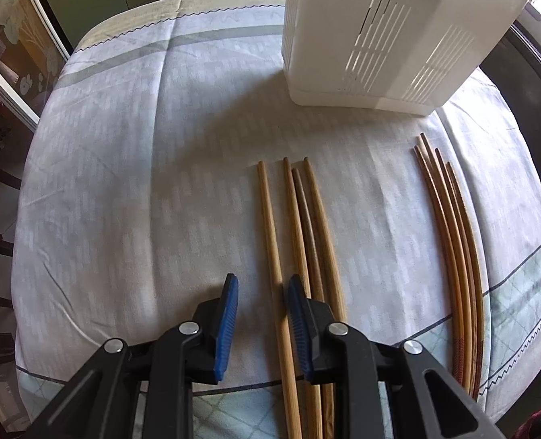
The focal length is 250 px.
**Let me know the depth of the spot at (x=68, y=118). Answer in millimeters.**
I'd estimate 153 millimeters.

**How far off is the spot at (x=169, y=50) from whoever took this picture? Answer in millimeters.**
Close to 178 millimeters.

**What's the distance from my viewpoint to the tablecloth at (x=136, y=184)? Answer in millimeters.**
Looks like 140 millimeters.

